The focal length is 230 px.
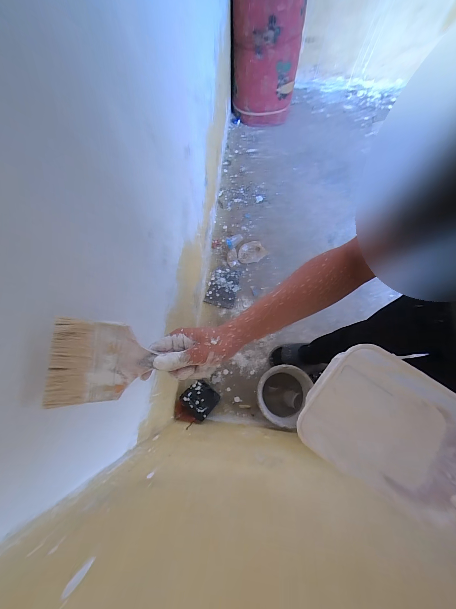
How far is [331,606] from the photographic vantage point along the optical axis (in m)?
0.24

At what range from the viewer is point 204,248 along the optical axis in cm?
117.9

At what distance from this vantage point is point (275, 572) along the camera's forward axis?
0.875 ft

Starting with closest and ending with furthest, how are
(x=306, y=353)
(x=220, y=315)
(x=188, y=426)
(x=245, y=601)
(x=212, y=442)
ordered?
(x=245, y=601), (x=212, y=442), (x=188, y=426), (x=306, y=353), (x=220, y=315)

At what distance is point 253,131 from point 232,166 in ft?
1.02

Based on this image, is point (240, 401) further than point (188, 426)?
Yes

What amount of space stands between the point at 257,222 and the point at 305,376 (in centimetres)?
88.2

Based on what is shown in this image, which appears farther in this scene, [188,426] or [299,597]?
[188,426]

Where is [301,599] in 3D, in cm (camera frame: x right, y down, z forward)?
(7.6, 30.4, 24.2)

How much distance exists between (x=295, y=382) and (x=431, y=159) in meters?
1.82

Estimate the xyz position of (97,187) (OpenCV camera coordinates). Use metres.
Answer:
(-0.826, -0.739, 1.480)

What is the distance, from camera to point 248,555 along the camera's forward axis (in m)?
0.28

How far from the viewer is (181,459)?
50.7 cm

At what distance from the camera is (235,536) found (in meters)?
0.30

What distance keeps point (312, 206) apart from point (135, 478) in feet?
4.98

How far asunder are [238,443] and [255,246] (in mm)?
981

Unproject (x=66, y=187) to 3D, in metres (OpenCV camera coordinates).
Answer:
(-1.056, -0.763, 1.538)

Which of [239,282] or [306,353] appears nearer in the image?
[306,353]

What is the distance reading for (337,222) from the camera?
4.526 ft

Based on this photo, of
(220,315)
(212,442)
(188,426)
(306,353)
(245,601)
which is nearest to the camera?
(245,601)

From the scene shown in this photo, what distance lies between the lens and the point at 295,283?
0.37 meters

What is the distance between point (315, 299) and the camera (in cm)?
36.9

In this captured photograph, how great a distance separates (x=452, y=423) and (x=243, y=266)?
111.7cm
